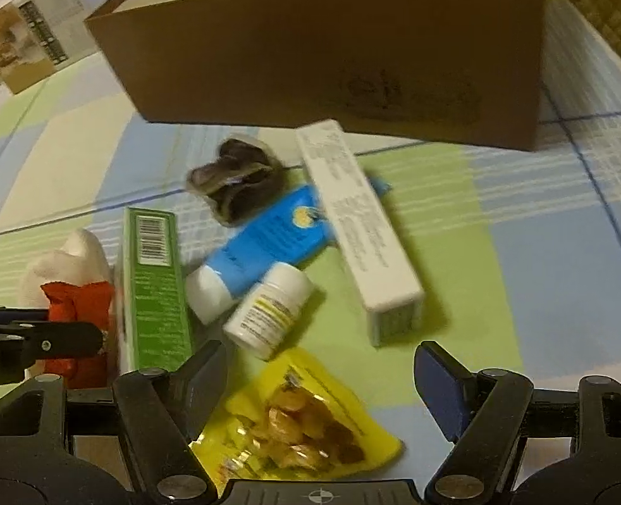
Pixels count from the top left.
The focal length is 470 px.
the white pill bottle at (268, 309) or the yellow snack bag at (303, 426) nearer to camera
It looks like the yellow snack bag is nearer.
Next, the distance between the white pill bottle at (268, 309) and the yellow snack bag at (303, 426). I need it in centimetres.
6.3 centimetres or so.
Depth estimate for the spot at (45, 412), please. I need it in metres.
Close to 0.071 metres.
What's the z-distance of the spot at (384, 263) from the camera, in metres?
0.217 metres, roughly.
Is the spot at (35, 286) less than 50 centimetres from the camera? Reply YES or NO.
YES
